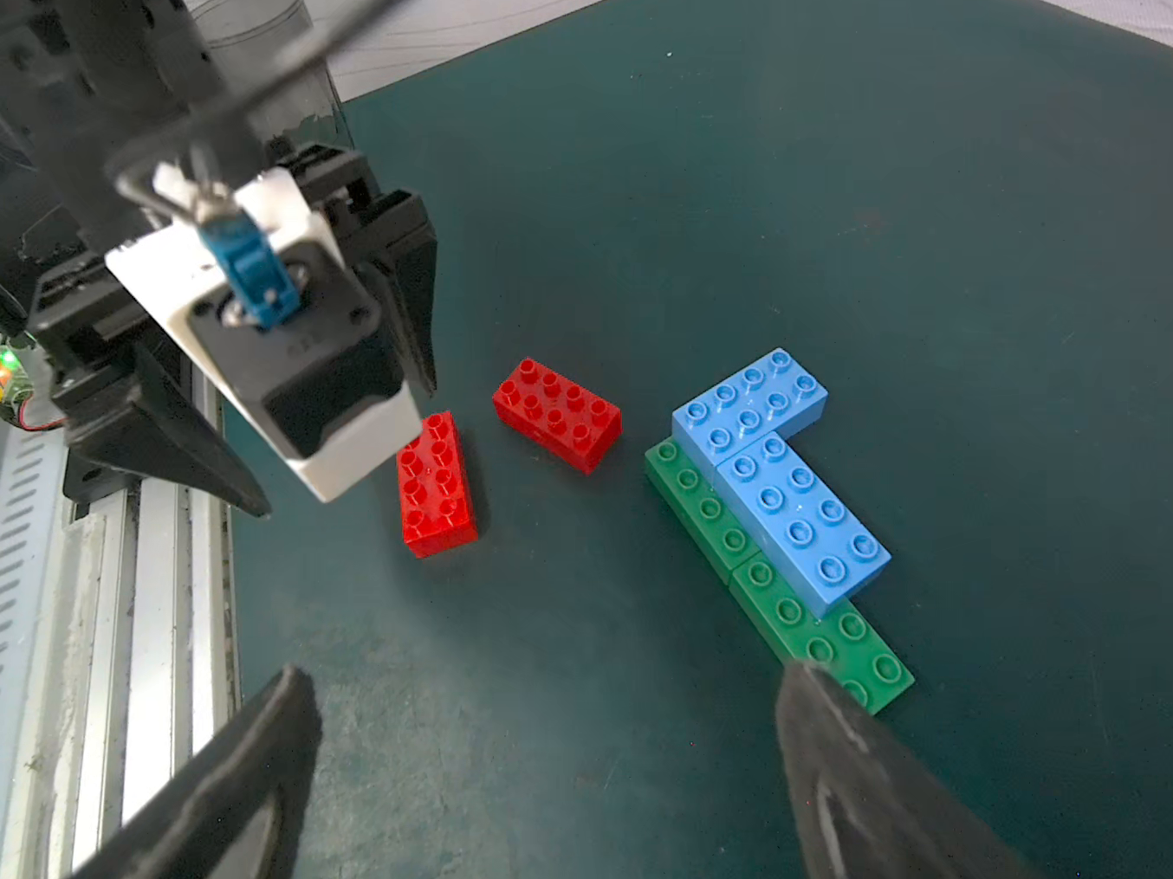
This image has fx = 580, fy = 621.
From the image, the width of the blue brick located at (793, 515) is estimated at 35 mm.
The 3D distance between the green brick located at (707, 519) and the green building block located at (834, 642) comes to 64 mm.
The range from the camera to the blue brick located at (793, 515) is 242 mm.
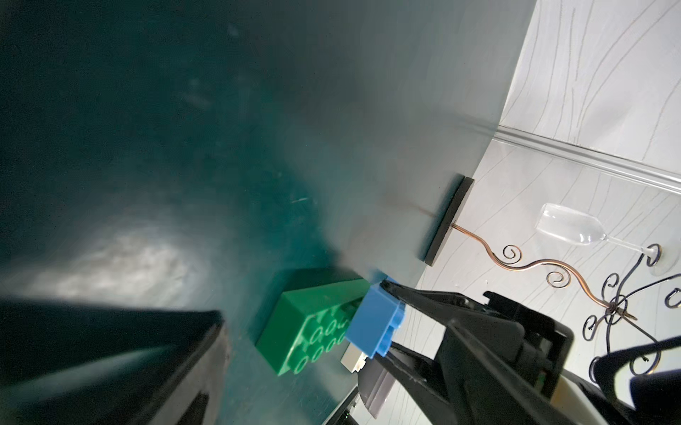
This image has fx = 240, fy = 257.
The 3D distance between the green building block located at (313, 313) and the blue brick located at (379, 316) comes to 44 mm.
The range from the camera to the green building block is 118 mm.
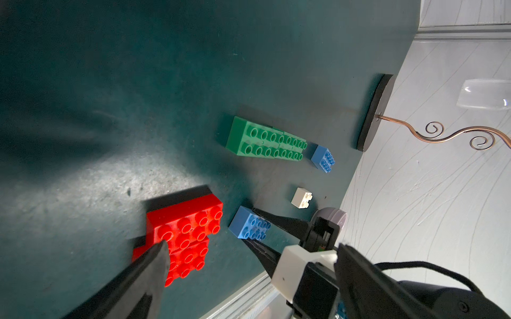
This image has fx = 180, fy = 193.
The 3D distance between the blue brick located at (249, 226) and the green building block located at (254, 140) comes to 113 mm.
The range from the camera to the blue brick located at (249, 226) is 228 mm.
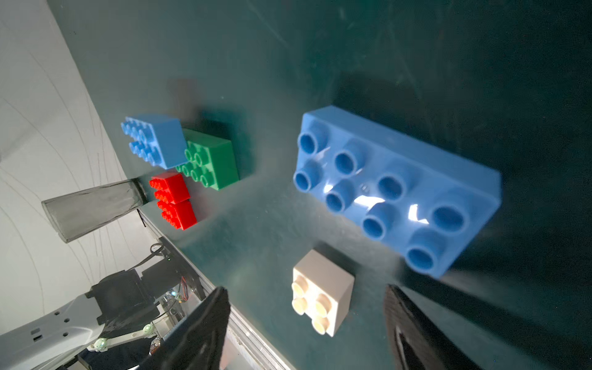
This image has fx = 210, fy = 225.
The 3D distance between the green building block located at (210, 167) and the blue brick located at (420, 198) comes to 135 mm.
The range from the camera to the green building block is 151 mm.
